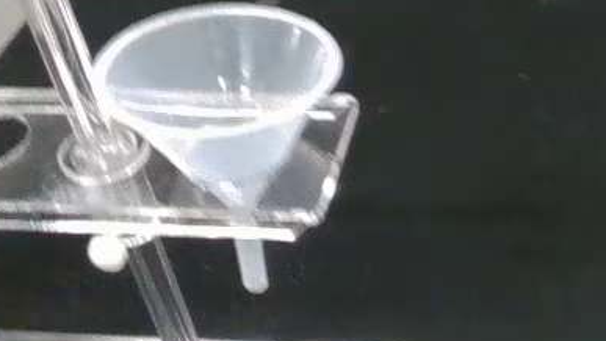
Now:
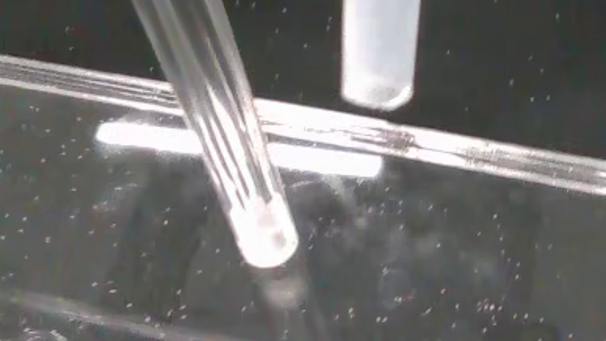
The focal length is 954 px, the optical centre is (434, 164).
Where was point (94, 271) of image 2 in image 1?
out of view
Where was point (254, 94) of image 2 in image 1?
[199, 339]
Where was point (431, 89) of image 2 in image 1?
[297, 324]
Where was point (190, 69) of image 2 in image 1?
[166, 326]
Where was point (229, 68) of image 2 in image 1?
[183, 323]
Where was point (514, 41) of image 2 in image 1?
[343, 292]
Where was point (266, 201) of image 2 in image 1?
out of view
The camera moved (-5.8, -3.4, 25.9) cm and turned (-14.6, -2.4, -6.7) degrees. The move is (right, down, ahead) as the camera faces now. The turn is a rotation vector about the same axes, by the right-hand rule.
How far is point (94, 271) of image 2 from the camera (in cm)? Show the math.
In image 1: out of view, so can't triangulate
Depth ≈ 26.9 cm
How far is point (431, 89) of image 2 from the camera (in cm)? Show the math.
In image 1: (297, 324)
Lens distortion: small
Without the rotation = (297, 324) rotated by (14.6, 2.4, 6.7) degrees = (335, 65)
Shift in x = 335 - 431 = -96 px
Pixels from centre = 335 - 434 = -99 px
Depth = (focal length × move right - pixels from centre × move ahead) / shift = (954 × (-5.8) - (-99) × 25.9) / (-96) = (-5533.2 - (-2564.1)) / (-96) = -2969.1 / (-96) = 30.9 cm
